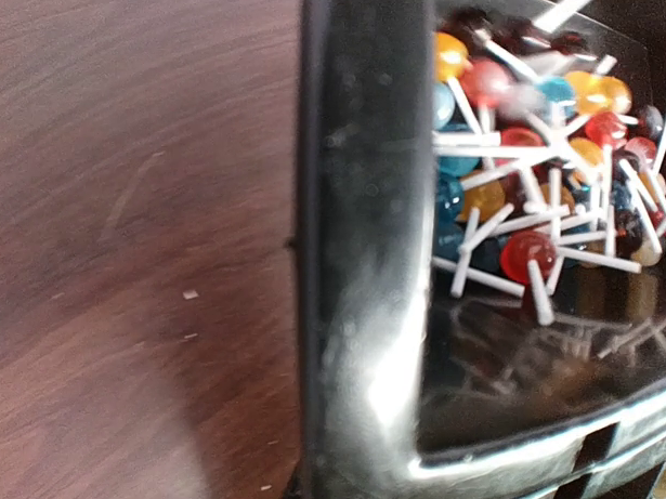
Question: How far back from the lens is the surface at x=169, y=100?
[1] 4 in
[2] 7 in
Answer: [2] 7 in

Question: In this picture, how far from the camera is the surface at x=123, y=261?
[1] 3 in
[2] 6 in
[3] 14 in
[4] 29 in
Answer: [2] 6 in

Question: the depth at the surface at x=240, y=21?
[1] 8 in
[2] 2 in
[3] 4 in
[4] 16 in
Answer: [1] 8 in

Question: How much distance separates the camera from the surface at x=65, y=199?
[1] 6 in
[2] 1 in
[3] 3 in
Answer: [1] 6 in

Question: What's the distance to the surface at x=129, y=230 from the camera position?
[1] 14 in
[2] 9 in
[3] 7 in
Answer: [3] 7 in

